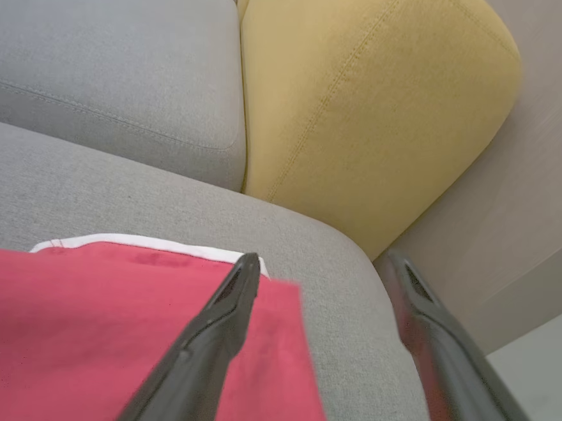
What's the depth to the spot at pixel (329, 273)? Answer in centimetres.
The camera is 36.1 cm from the spot at pixel (329, 273).
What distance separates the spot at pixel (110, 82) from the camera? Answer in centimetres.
47.5 cm from the camera.
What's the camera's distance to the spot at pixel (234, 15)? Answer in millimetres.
1162 mm from the camera.
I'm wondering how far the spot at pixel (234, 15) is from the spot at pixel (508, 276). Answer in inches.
roughly 46.6 in
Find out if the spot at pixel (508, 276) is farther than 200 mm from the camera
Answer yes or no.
yes
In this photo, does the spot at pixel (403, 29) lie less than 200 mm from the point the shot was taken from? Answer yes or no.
no
